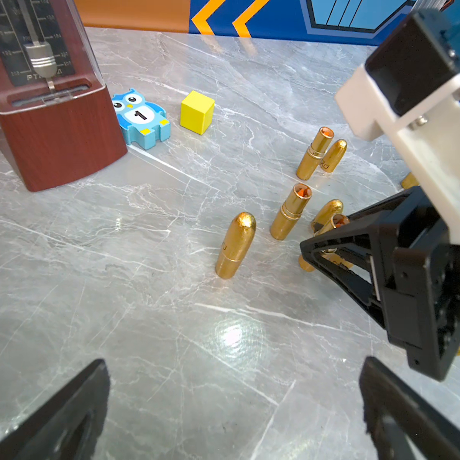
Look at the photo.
> Quick one: fingertip distance to the yellow cube at column 197, row 106 in centimeters? Roughly is fine.
around 26 centimetres
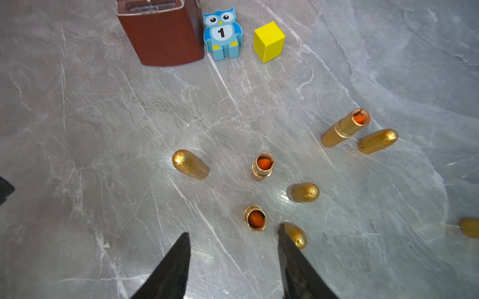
> Quick one: fingertip distance to the yellow cube in centimeters? Roughly is fine.
around 21 centimetres
